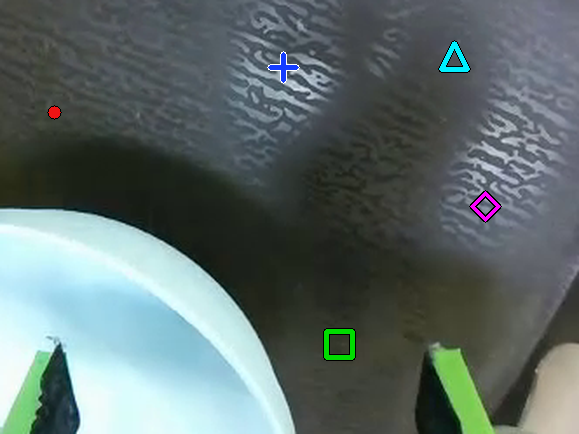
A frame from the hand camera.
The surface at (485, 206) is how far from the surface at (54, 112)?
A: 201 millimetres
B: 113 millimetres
B
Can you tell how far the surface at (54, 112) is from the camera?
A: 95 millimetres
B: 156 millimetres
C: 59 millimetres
B
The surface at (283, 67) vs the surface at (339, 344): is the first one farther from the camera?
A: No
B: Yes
A
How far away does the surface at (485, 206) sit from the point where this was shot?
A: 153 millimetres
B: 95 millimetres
A
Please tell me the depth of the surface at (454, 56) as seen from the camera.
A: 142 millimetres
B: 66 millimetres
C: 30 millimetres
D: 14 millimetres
A
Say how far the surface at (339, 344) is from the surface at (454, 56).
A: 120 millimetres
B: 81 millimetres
B
